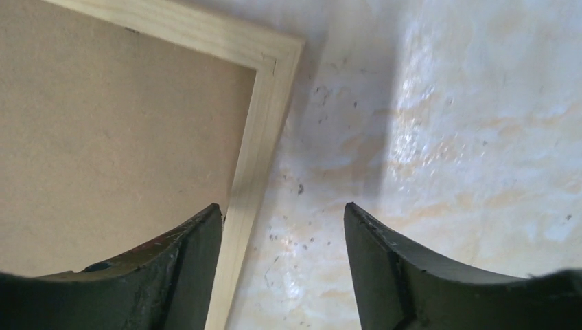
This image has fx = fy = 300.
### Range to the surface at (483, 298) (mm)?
45 mm.

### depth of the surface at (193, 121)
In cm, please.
15.2 cm.

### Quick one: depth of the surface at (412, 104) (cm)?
13.3 cm.

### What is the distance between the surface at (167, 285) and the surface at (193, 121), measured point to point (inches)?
3.7 in.

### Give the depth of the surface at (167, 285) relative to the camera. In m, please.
0.079 m.

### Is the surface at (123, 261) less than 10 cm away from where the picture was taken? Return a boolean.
True

